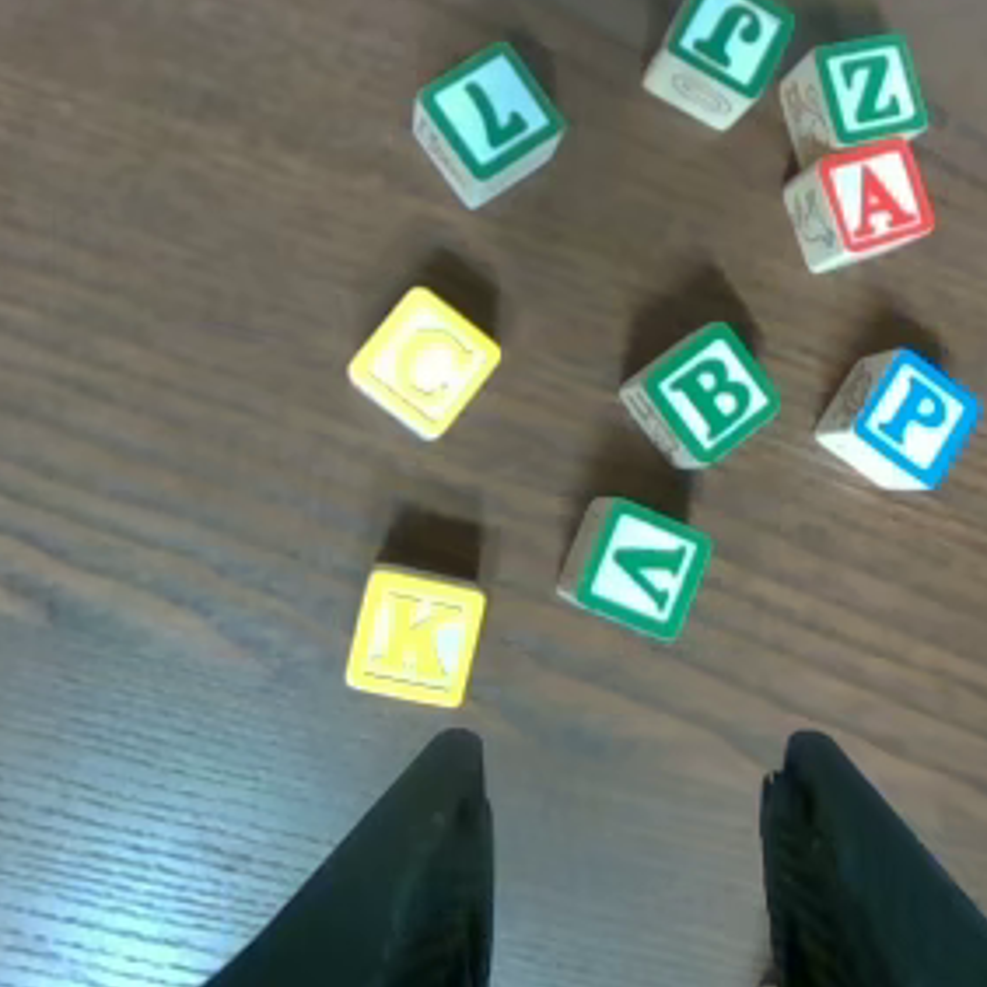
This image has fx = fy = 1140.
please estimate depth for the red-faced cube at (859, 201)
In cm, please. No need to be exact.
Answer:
Approximately 33 centimetres.
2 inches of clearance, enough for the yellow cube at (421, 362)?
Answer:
Yes.
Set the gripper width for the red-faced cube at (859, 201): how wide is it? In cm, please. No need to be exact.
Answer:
Approximately 4 centimetres.
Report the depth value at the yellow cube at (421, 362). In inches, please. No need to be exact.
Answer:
Approximately 12 inches.
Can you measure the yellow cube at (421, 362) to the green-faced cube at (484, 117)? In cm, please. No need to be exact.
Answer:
Approximately 7 centimetres.
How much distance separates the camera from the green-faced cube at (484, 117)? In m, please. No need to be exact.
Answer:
Approximately 0.31 metres.
